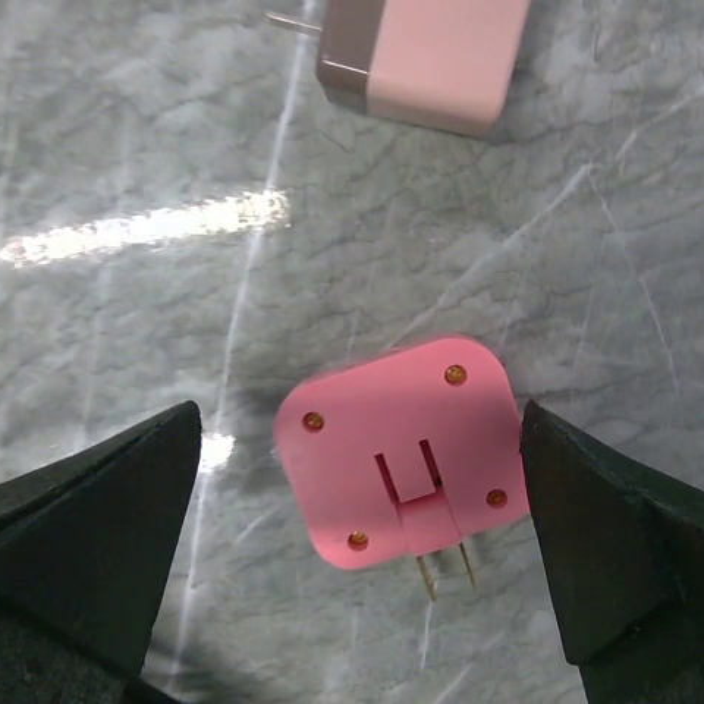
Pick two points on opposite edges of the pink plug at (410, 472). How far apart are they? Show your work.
Actual size ≈ 5.5 cm
Edge pixels: (375, 362), (435, 550)
Size in the image = √((435 - 375)² + (550 - 362)²) = 197 px
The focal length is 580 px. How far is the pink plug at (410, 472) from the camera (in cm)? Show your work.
Depth = focal length · actual size / size in the image = 580 · 5.5 / 197 = 16.2 cm
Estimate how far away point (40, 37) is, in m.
0.157
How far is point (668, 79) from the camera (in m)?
0.152
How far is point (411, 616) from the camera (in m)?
0.179
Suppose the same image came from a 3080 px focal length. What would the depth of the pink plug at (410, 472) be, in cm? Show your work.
Depth = focal length · actual size / size in the image = 3080 · 5.5 / 197 = 86.0 cm
